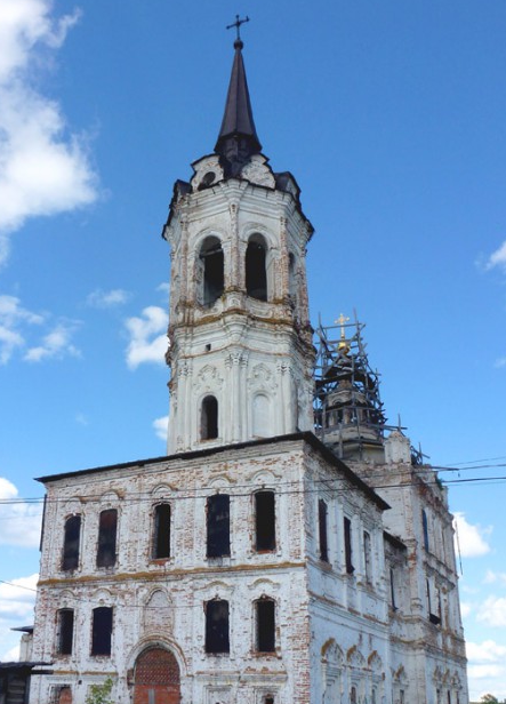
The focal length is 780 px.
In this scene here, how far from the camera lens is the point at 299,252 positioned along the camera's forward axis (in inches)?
1397

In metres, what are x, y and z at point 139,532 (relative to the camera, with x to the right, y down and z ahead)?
(-3.89, 6.20, 26.79)

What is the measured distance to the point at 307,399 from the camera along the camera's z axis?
33.1m

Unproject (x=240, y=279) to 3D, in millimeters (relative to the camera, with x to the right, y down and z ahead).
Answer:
(-517, -2990, 32155)

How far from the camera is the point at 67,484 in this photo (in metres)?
28.9

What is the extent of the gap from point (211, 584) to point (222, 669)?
254 centimetres

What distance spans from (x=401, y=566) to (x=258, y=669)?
17459 millimetres

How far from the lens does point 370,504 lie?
31.5 metres

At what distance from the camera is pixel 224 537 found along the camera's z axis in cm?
2542

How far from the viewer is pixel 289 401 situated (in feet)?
101

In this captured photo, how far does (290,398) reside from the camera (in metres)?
31.0

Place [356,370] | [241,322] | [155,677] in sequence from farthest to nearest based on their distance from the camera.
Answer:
[356,370], [241,322], [155,677]

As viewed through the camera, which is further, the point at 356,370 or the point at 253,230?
the point at 356,370

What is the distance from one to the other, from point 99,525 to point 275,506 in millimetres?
6945

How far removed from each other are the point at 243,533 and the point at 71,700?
26.4 ft

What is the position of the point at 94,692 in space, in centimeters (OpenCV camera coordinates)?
(-511, 1095, 2502)

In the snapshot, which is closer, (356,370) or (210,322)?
(210,322)

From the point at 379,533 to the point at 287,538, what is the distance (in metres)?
9.25

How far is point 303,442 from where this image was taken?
25047mm

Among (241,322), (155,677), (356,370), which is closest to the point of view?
(155,677)

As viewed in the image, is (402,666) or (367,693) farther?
(402,666)

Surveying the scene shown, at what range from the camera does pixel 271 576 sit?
24.0m

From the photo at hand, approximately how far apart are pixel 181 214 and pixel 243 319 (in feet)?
21.4
